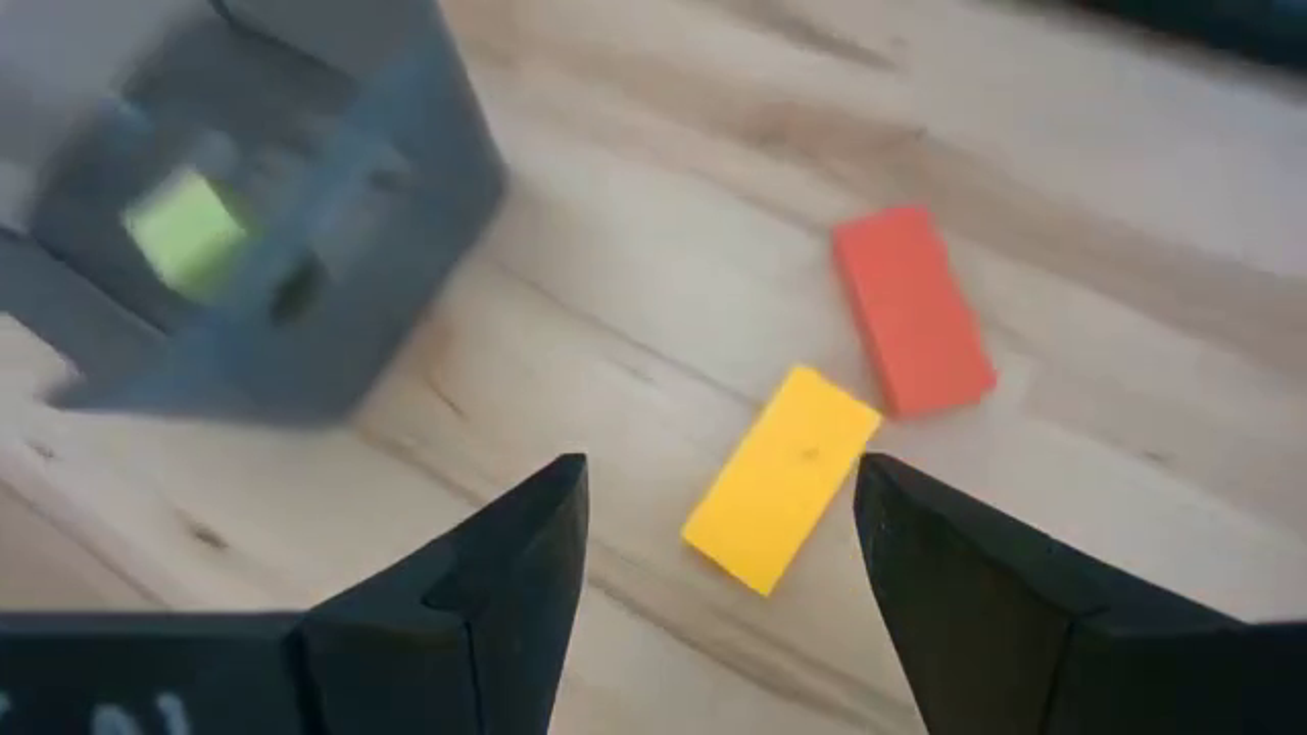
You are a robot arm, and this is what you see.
How far is the red block at pixel [915, 309] from where the picture was taken? 19.3 centimetres
Tell me the width of the yellow block at pixel [785, 478] in the real world. 3.0 centimetres
What's the z-distance of the green block at pixel [184, 225] from the camera? 21.1 centimetres
How wide does the red block at pixel [915, 309] measure? 3.2 centimetres
How long would the yellow block at pixel [785, 478] be if I held it up to a ruler? 6.1 centimetres
How far is the yellow block at pixel [785, 478] from me, looking through this camera? 18.4 centimetres
